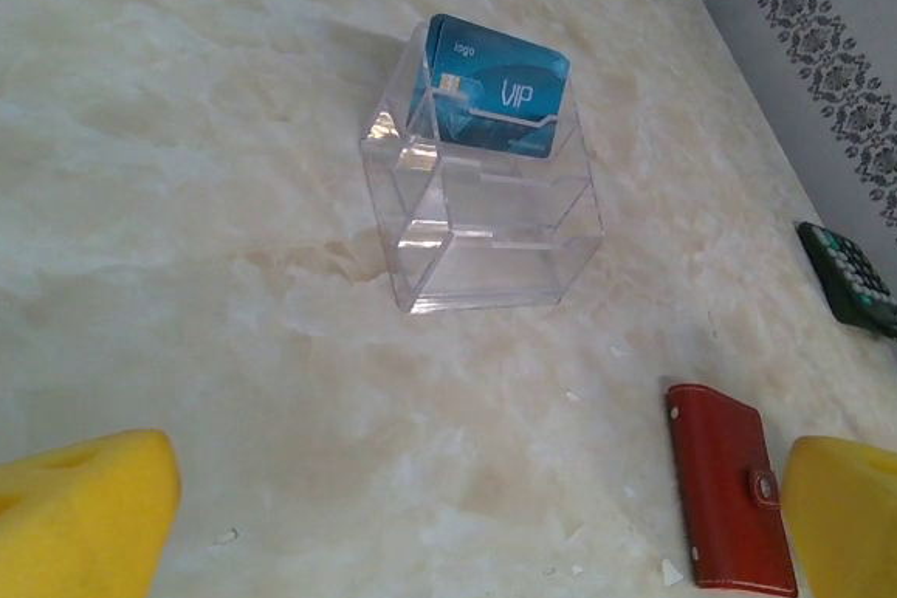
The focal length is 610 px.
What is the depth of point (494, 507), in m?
0.258
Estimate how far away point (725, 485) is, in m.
0.323
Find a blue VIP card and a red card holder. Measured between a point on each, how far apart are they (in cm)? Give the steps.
Blue VIP card: pixel (501, 82), depth ≈ 30.6 cm
Red card holder: pixel (730, 504), depth ≈ 31.9 cm
Gap across the image ≈ 25.0 cm
Depth gap = 31.9 - 30.6 = 1.3 cm
Total distance = sqrt(gap across the image^2 + depth gap^2) = sqrt(25.0^2 + 1.3^2) = 25.0 cm
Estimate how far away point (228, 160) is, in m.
0.258
